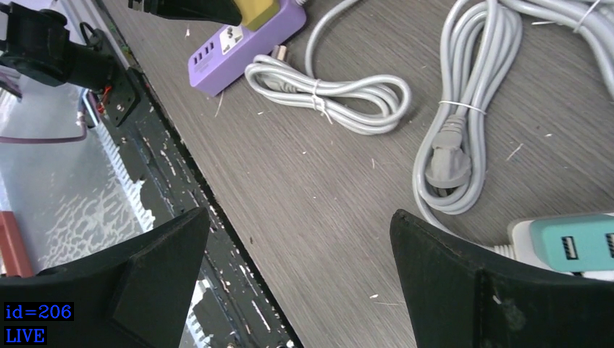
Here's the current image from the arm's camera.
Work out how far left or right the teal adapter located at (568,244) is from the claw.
146 mm to the right.
